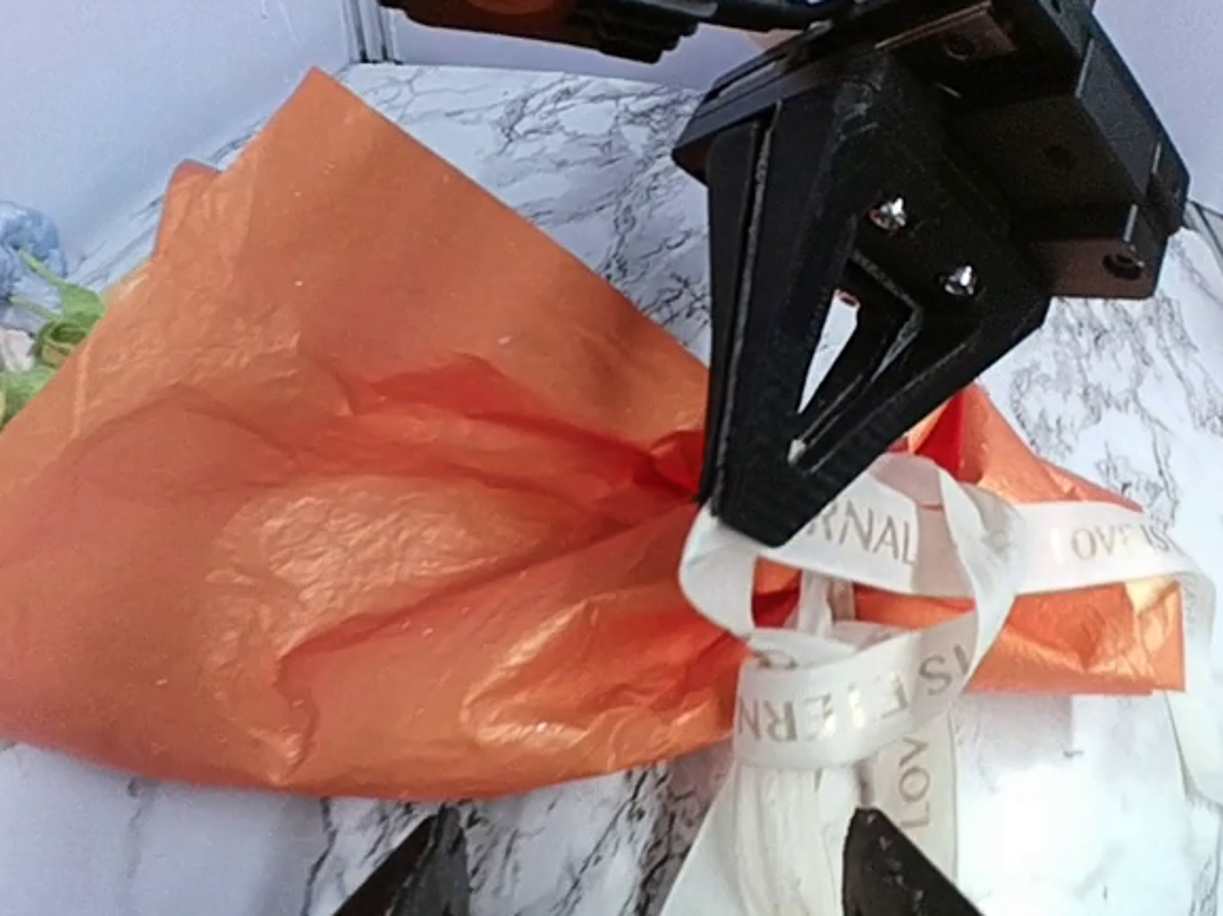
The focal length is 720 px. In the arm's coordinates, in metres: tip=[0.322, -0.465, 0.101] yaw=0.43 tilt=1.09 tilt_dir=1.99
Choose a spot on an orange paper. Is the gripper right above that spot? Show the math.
Orange paper: at (333, 527)
Spot straight below the gripper: (646, 894)
Offset right in the image ≈ -0.086 m
Offset up in the image ≈ 0.087 m
Image right, in the arm's axes = (cos(yaw), sin(yaw)) = (cos(0.43), sin(0.43)) = (0.909, 0.417)
Image up, in the arm's axes = (-sin(yaw), cos(yaw)) = (-0.417, 0.909)
Move = offset right * image right + offset up * image up = -0.086 * (0.909, 0.417) + 0.087 * (-0.417, 0.909) = (-0.114, 0.043) m
Goal = tip + move = (0.322, -0.465) + (-0.114, 0.043) = (0.208, -0.422) m
Length of the move = sqrt((-0.114)^2 + 0.043^2) = 0.122 m
Lined up (within 0.02 m)? 0.122 >= 0.02, so no
